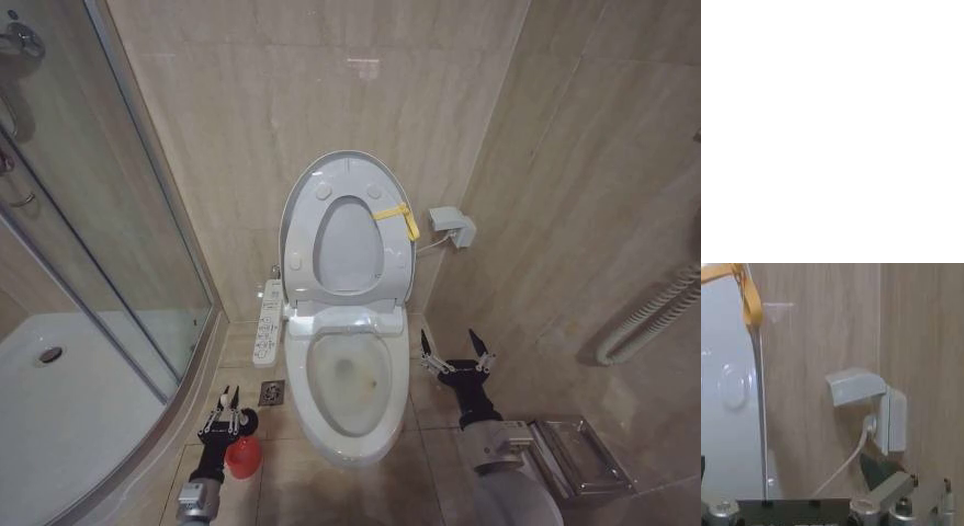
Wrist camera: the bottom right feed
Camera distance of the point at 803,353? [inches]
It's roughly 30.1 in from the lens.
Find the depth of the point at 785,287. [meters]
About 0.751 m.
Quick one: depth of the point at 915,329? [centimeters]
Somewhere near 64.1 cm.
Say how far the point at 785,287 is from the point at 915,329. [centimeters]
Close to 30.4 cm.
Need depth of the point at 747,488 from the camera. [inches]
15.4 in.
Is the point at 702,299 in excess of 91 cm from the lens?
no
